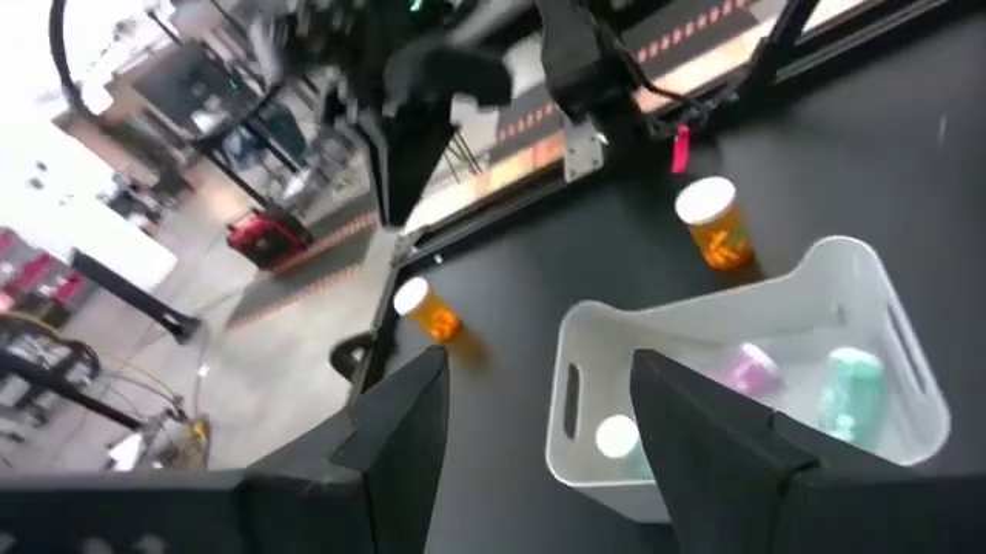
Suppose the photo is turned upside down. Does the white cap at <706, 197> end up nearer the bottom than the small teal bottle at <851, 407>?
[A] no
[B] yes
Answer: B
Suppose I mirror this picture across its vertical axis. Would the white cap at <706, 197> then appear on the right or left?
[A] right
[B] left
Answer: B
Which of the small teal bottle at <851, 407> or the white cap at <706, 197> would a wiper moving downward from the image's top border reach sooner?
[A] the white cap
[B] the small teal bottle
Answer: A
